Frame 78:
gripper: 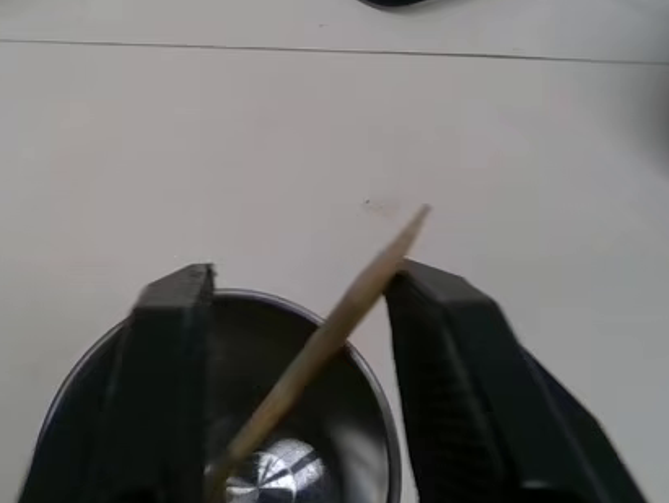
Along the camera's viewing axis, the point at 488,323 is 7.6 cm out.
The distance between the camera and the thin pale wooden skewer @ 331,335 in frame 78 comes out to 13.0 cm.
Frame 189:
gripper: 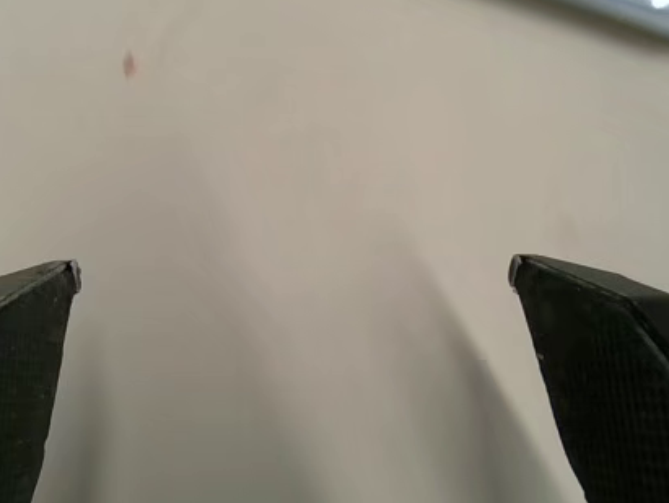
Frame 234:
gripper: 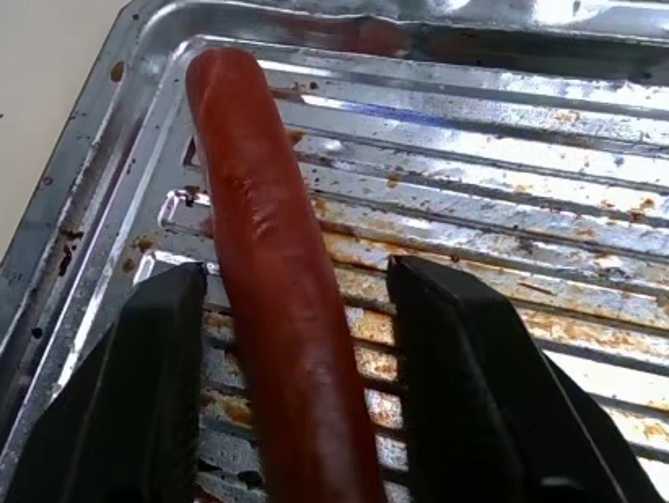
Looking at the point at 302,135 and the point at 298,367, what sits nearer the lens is the point at 298,367.
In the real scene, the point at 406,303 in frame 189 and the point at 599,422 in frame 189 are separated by 6.0 cm, point to point.
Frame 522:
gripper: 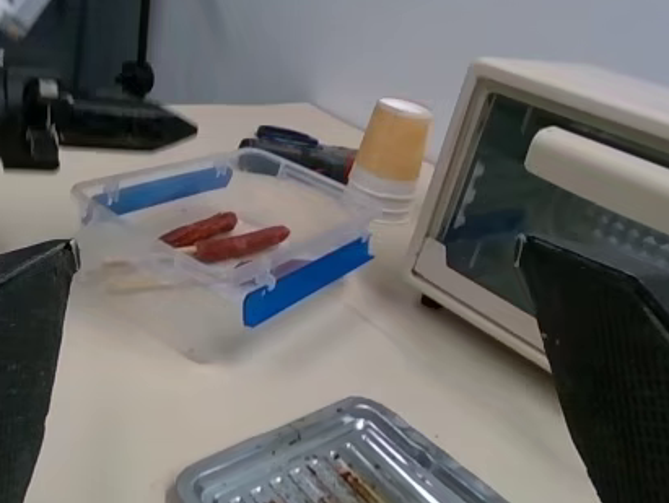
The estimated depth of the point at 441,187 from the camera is 46.0 cm.
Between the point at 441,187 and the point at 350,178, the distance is 20.0 cm.
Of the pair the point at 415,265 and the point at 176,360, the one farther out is the point at 415,265.
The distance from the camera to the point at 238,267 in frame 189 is 14.4 cm.
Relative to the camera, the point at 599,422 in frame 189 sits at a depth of 8.1 cm.
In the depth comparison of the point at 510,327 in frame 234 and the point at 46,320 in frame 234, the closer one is the point at 510,327 in frame 234.
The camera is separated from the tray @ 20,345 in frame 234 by 10.6 cm.
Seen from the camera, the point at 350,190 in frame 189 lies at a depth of 15.2 cm.
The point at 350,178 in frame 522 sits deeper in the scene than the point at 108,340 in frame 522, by 27.8 cm.
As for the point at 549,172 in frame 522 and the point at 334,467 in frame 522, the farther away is the point at 549,172 in frame 522.
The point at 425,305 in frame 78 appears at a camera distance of 8.0 cm.
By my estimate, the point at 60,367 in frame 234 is 10.8 cm from the camera.
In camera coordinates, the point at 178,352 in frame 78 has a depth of 6.9 cm.
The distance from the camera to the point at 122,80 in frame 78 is 25.1 cm.
